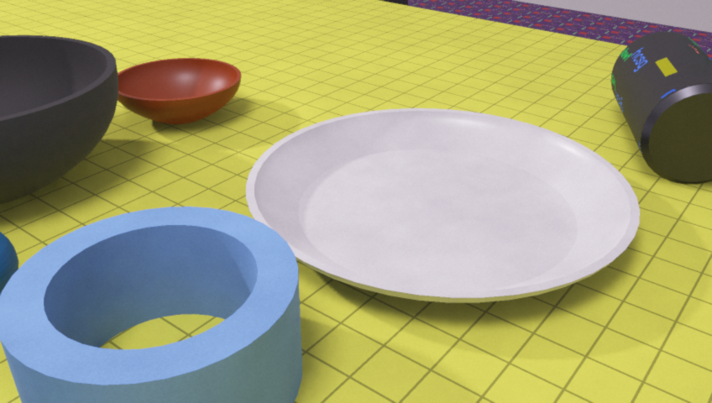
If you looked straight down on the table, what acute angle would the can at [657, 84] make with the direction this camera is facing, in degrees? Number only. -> 10
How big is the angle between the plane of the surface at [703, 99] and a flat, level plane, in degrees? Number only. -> 90
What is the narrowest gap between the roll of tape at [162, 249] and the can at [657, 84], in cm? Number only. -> 25.0
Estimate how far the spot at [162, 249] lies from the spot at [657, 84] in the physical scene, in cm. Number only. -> 31.4
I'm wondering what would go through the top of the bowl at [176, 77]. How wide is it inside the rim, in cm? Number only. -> 8.9
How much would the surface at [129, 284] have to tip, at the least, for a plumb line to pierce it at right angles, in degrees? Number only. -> 90
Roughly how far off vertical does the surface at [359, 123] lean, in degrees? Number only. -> 42
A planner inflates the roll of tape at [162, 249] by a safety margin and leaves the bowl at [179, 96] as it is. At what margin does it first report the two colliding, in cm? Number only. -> 17.9
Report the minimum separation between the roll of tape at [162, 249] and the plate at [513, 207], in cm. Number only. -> 1.8
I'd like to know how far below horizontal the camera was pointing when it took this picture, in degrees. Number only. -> 30
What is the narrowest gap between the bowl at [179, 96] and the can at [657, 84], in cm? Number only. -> 27.3
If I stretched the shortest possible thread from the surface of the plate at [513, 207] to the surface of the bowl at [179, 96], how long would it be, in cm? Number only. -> 7.5
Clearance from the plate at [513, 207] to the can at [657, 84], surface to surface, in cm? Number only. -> 2.9
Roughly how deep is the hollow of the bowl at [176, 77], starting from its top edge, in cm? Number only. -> 2.8
